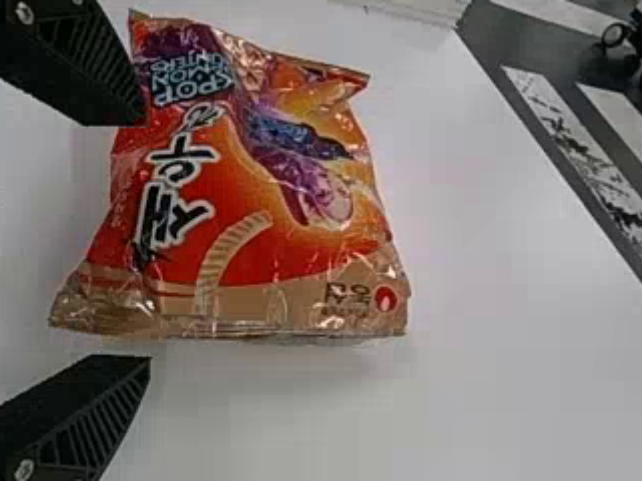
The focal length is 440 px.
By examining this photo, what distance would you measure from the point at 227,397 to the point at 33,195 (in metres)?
0.143

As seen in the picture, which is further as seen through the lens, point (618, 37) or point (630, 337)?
point (618, 37)

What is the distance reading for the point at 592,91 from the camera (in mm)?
3001

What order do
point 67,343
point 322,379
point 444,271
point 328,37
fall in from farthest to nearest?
point 328,37
point 444,271
point 322,379
point 67,343

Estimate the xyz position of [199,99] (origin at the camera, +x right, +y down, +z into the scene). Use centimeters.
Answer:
(-6.2, -7.3, 22.1)

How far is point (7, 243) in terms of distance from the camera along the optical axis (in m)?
0.199

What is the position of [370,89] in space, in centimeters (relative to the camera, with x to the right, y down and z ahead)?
(4.5, -14.1, 40.6)

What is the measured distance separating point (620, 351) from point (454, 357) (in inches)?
6.33

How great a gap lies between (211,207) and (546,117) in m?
2.691

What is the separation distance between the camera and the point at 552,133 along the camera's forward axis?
2.348 meters

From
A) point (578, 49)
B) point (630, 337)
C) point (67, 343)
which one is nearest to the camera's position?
point (67, 343)

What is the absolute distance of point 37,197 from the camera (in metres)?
0.218

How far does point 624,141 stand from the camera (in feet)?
8.867

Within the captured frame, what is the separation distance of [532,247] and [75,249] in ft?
1.096

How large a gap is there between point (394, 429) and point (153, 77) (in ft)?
0.746

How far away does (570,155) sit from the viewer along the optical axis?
228.7 centimetres

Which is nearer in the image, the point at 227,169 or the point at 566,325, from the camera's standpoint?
the point at 227,169

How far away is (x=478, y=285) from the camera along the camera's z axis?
1.027ft

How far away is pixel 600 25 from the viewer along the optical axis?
4.134 meters

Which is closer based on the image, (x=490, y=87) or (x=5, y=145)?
(x=5, y=145)

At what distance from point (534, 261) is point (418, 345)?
0.505ft

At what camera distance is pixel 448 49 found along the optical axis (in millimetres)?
527

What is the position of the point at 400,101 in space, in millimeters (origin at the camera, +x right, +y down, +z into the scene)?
(75, -133, 416)
